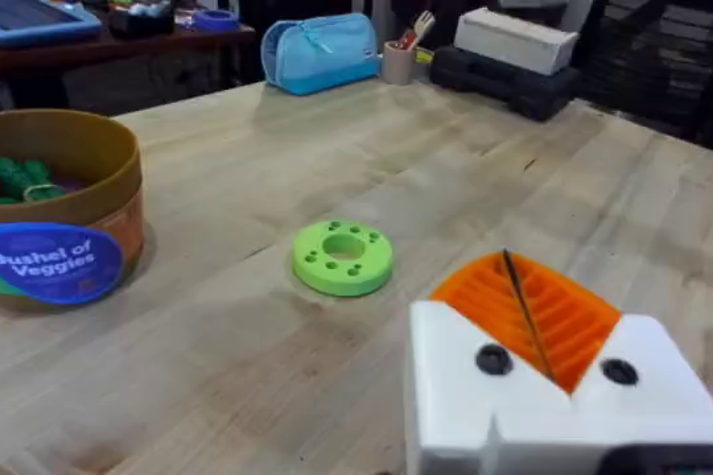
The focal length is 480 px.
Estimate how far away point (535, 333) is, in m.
0.129
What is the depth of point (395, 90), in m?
0.849
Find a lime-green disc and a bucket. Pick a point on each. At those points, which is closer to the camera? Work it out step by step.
Lime-green disc: at (341, 248), depth ≈ 44.5 cm
Bucket: at (82, 144), depth ≈ 39.4 cm
Compare the depths: 39.4 < 44.5
Answer: bucket
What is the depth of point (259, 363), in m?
0.344
